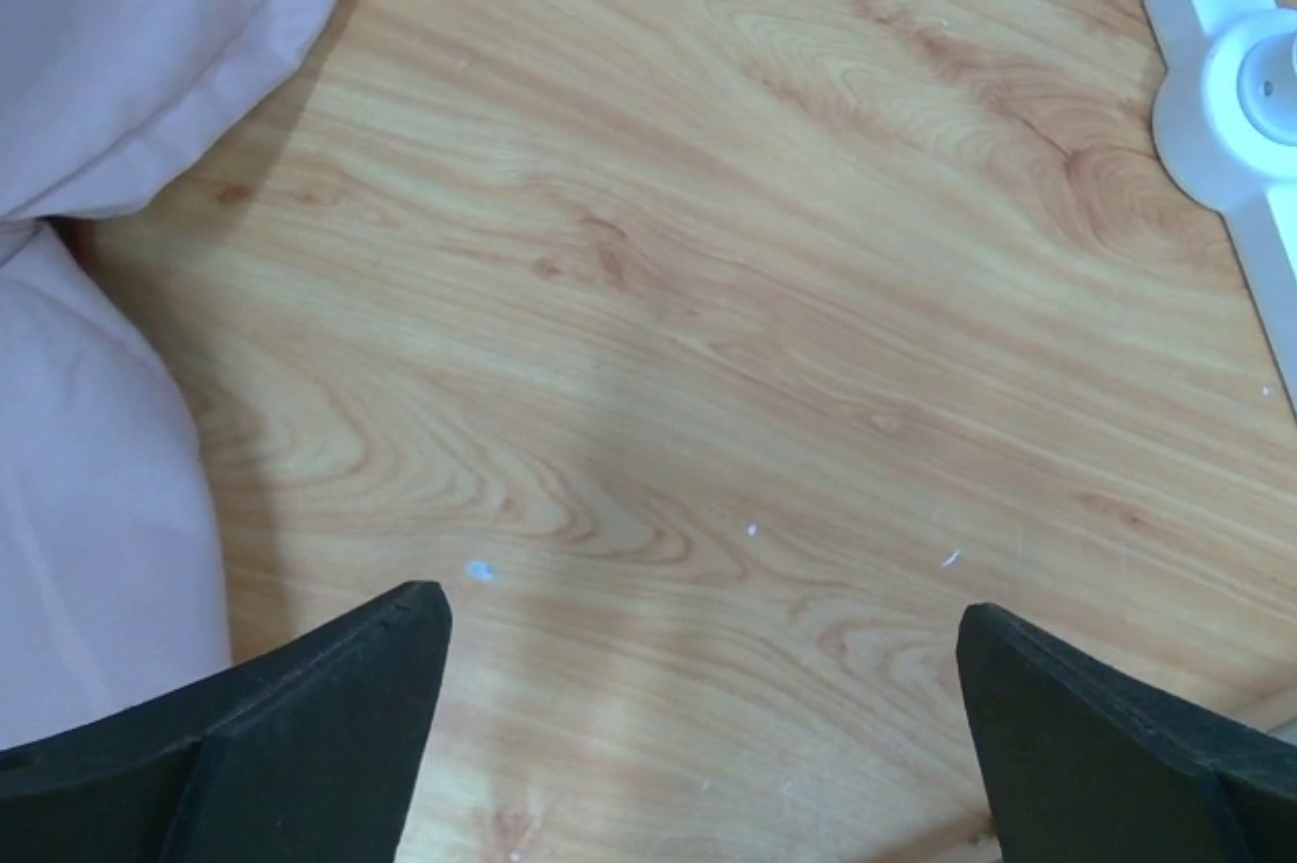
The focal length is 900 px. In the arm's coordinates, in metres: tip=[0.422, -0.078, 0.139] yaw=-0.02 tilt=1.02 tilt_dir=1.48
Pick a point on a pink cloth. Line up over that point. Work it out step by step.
Pink cloth: at (15, 552)
Spot straight below the gripper: (654, 622)
Error right in the image: about -0.153 m
Error up in the image: about 0.011 m
Image right, in the arm's axes = (cos(yaw), sin(yaw)) = (cos(-0.02), sin(-0.02)) = (1.000, -0.020)
Image up, in the arm's axes = (-sin(yaw), cos(yaw)) = (0.020, 1.000)
Move = error right * image right + error up * image up = -0.153 * (1.000, -0.020) + 0.011 * (0.020, 1.000) = (-0.153, 0.014) m
Goal = tip + move = (0.422, -0.078) + (-0.153, 0.014) = (0.269, -0.064) m
Length of the move = sqrt((-0.153)^2 + 0.014^2) = 0.154 m
Lined up before moving (within 0.02 m)? 0.154 >= 0.02, so no
